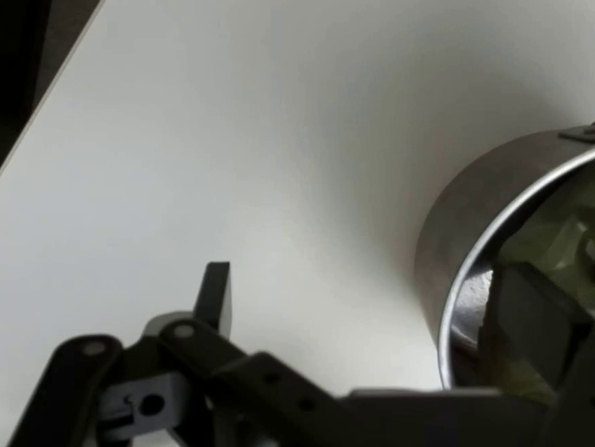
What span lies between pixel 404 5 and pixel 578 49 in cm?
8.8

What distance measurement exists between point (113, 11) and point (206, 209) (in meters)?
0.102

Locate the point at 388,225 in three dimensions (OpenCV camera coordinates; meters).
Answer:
(0.048, 0.001, 0.271)

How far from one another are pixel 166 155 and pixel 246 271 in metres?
0.075

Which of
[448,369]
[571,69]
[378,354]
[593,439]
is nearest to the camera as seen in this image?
[593,439]

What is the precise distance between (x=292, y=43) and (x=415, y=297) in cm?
15.2

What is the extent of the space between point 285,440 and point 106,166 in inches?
7.96

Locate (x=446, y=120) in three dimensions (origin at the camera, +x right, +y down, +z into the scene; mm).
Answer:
(74, -52, 255)

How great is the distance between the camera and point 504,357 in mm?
216

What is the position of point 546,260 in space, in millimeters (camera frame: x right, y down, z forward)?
(107, 16, 223)

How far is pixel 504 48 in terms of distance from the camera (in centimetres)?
24.5

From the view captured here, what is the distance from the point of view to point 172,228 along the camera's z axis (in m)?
0.261

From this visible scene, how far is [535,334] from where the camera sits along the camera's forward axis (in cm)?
14.2

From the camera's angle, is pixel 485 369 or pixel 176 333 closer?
pixel 176 333

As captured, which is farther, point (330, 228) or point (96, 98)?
point (330, 228)

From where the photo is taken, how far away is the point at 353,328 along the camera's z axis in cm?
29.0

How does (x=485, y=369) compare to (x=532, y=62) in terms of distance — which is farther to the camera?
(x=532, y=62)

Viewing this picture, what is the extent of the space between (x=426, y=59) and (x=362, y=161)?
0.057m

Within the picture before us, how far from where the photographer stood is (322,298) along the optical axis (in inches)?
11.09

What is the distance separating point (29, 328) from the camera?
27.3 cm

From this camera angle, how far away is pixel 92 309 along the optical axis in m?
0.272

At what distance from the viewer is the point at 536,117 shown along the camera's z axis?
0.847 ft

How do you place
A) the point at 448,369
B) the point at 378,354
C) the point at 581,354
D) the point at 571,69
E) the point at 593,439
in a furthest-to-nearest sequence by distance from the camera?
1. the point at 378,354
2. the point at 571,69
3. the point at 448,369
4. the point at 581,354
5. the point at 593,439
